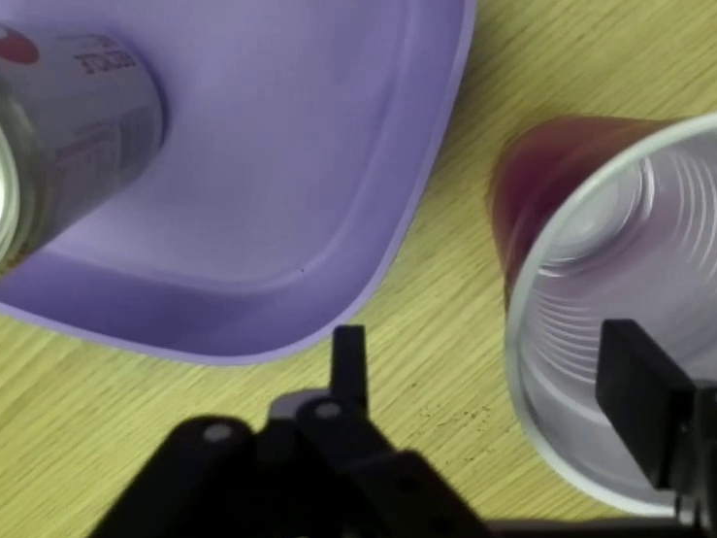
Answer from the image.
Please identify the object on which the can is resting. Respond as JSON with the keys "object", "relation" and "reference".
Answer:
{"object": "can", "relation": "on", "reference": "purple plate"}
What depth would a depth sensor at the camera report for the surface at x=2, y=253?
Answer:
147 millimeters
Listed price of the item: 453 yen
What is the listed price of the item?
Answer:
453 yen
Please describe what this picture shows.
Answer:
The picture shows a can on a purple plate beside a plastic cup with a dark red exterior and a pale interior, on a wood-grain surface, with black gripper fingers in the foreground.
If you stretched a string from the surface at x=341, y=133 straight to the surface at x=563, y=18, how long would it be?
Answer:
83 millimeters
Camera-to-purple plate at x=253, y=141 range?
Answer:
246 millimeters
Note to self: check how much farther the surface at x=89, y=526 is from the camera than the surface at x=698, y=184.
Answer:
78 millimeters
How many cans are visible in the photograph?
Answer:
One can
